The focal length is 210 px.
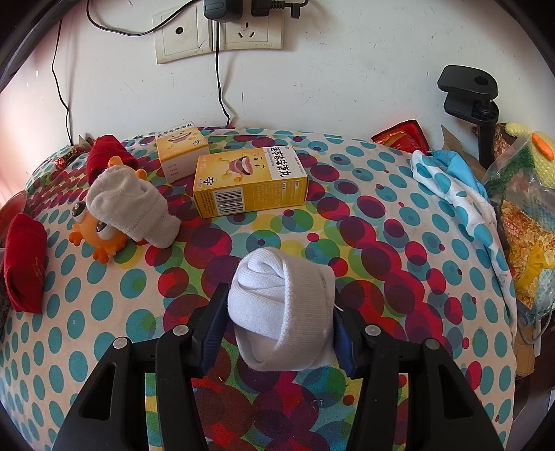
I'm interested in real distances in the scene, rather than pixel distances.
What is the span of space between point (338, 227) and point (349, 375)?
0.116 meters

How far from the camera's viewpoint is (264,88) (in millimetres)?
226

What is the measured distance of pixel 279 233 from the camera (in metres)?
0.156

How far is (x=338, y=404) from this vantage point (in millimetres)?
85

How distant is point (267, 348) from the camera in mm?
81

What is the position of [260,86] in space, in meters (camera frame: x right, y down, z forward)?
(-0.020, -0.190, 0.223)

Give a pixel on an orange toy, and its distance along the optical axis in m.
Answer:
(97, 232), 0.117 m

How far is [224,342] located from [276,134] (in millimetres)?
243

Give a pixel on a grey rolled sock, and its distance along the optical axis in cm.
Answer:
(132, 208), 10.9 cm

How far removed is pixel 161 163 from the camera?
0.567 ft

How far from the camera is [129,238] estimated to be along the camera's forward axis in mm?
151

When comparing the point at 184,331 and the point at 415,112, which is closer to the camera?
the point at 184,331

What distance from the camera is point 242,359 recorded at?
0.334 ft

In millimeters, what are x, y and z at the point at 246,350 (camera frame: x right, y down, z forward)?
(-13, 51, 85)

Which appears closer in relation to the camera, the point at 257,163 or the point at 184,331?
the point at 184,331

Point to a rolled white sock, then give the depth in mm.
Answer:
(281, 309), 81 mm

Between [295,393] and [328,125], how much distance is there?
11.54 inches

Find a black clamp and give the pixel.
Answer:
(475, 104)

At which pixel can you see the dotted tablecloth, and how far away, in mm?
(382, 226), 163 mm

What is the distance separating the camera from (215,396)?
3.42 inches

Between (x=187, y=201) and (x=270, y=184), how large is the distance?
8.0 centimetres

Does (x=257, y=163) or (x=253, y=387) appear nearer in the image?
(x=253, y=387)
